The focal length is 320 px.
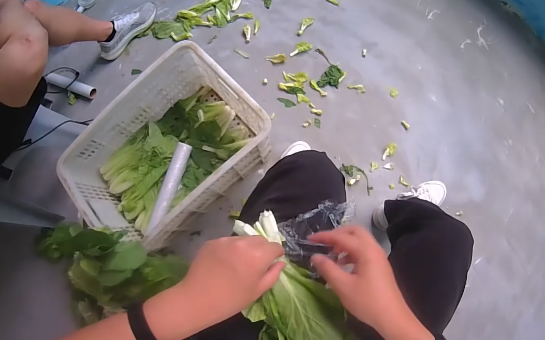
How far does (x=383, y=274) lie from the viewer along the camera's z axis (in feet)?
1.13

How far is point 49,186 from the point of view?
1094 millimetres

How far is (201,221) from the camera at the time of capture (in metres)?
1.02

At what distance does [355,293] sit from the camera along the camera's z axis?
0.34 meters

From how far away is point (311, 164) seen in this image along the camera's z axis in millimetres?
483

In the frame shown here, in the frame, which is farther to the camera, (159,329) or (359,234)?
(359,234)

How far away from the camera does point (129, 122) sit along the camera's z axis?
35.36 inches

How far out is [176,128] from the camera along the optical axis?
1011mm

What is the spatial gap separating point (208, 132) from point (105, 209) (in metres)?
0.40

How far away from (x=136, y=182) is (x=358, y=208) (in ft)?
2.31

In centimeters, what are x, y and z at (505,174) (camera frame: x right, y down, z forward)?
(94.6, -0.4, 104.2)

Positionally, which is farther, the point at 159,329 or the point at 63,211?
the point at 63,211

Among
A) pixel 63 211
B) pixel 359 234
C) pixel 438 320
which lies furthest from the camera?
pixel 63 211

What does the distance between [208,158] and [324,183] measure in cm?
57.8

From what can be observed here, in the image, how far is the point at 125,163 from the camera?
3.139 ft

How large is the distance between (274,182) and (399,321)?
0.884ft

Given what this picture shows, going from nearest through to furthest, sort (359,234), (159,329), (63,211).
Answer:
(159,329), (359,234), (63,211)

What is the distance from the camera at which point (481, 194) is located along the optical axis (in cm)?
103.0

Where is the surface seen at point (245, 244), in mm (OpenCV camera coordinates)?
(-29, 81, 341)

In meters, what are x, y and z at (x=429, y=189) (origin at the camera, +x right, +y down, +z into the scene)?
(0.511, 0.058, 0.953)

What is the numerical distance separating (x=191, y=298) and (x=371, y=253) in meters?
0.21

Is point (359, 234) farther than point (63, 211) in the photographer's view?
No

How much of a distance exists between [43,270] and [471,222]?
5.329 feet
